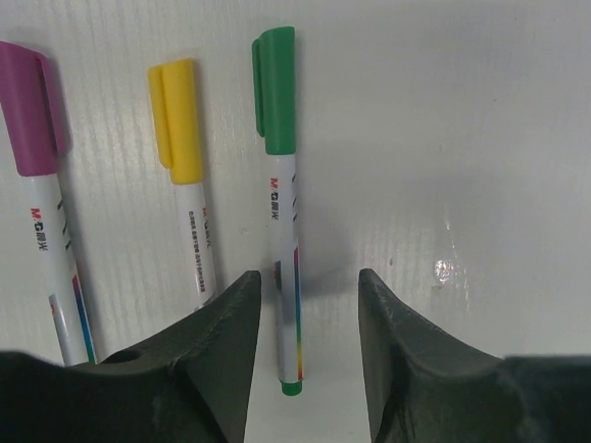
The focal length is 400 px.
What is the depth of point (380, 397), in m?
0.085
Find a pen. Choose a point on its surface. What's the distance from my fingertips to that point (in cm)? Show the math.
Where the fingertips would meet: pixel (309, 277), depth ≈ 14.8 cm
Pen: pixel (273, 49), depth ≈ 12.8 cm
Ahead = object depth − fingertip depth = 12.8 − 14.8 = -2.0 cm
Right of the fingertips ≈ -1.1 cm
Down from the fingertips ≈ -7.7 cm
Straight-line distance = √(ahead² + right² + down²) = √((-2.0)² + (-1.1)² + (-7.7)²) = 8.0 cm
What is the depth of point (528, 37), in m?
0.148
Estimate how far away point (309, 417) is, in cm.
17.6
